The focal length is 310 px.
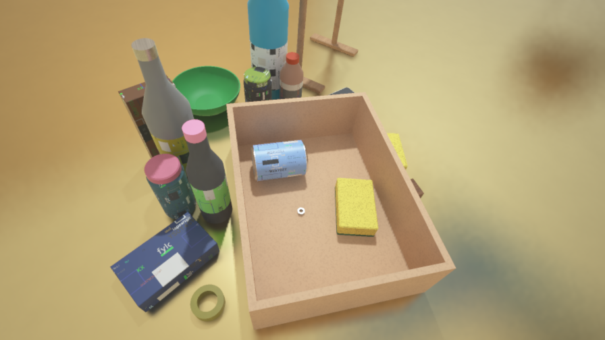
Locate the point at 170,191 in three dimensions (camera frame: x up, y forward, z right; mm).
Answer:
(-36, 522, -221)

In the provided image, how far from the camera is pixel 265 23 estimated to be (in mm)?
651

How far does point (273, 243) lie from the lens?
22.90 inches

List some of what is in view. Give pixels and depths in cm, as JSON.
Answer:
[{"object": "bottle", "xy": [206, 175], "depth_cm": 48.5}, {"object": "box", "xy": [165, 261], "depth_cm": 51.3}, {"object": "jar", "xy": [170, 185], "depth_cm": 51.2}]

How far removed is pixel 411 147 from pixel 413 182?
0.461ft

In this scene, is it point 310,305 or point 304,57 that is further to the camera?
point 304,57

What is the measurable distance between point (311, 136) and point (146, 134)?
35.5 cm

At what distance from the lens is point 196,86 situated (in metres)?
0.813

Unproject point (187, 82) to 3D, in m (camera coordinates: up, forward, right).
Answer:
(0.224, 0.799, -0.295)

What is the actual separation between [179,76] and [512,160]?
0.845m

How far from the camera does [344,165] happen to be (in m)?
0.707

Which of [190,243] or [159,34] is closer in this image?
[190,243]

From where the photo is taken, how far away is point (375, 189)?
2.205 feet

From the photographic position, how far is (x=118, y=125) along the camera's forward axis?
735 mm

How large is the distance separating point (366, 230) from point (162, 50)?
79.1cm

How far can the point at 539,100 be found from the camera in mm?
912

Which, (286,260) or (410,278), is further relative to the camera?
(286,260)

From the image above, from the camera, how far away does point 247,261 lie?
438mm
